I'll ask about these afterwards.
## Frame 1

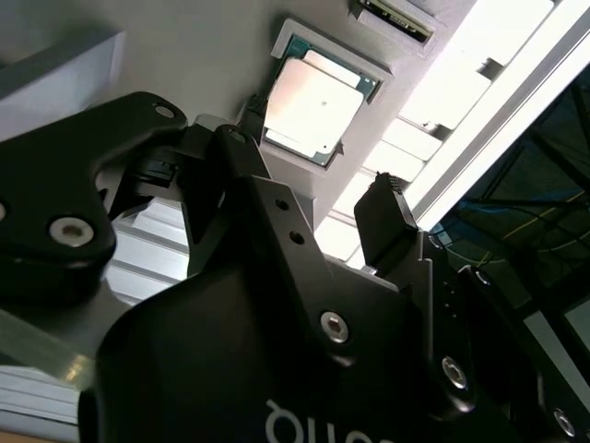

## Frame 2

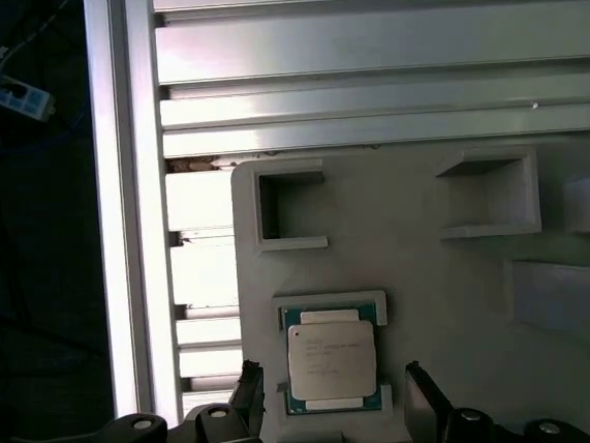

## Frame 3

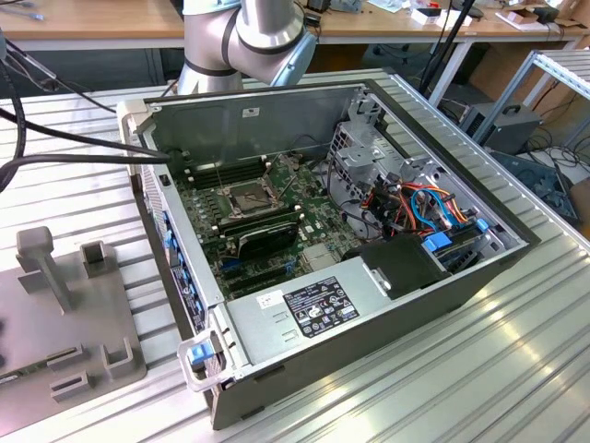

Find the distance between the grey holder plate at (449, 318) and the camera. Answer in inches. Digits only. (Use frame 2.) 9
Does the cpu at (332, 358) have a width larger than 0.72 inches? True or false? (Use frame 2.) true
